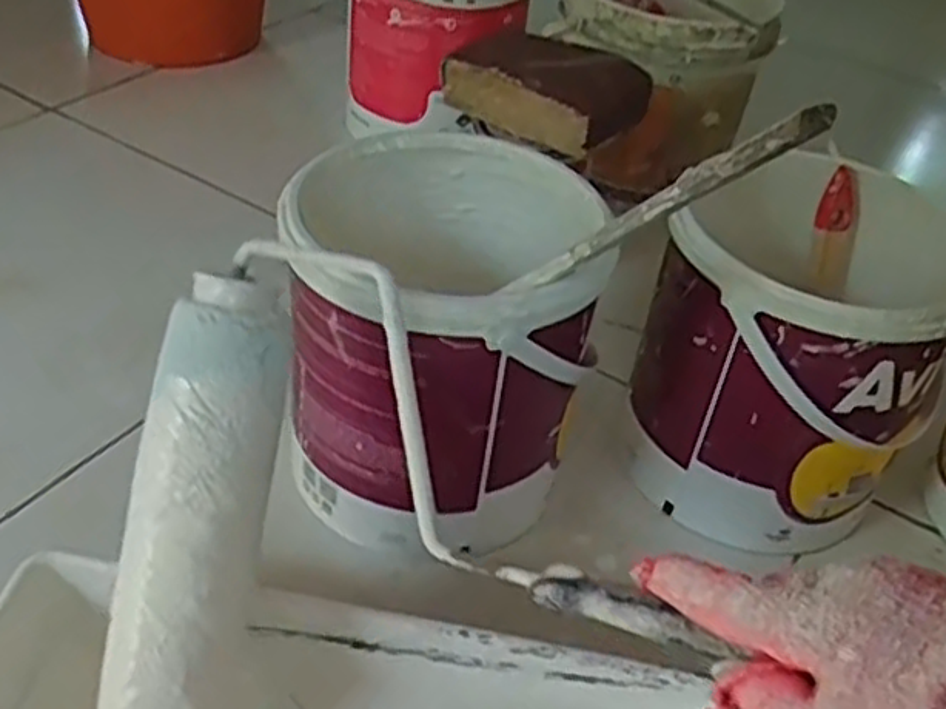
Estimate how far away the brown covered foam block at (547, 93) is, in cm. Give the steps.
Endpoints: (445, 58), (643, 117)
True size ≈ 16.1 cm
Size in pixels = sqrt((643 - 445)^2 + (117 - 58)^2) = 207 px
Focal length ≈ 970 px
Depth = focal length * true size / size in pixels = 970 * 16.1 / 207 = 75.4 cm
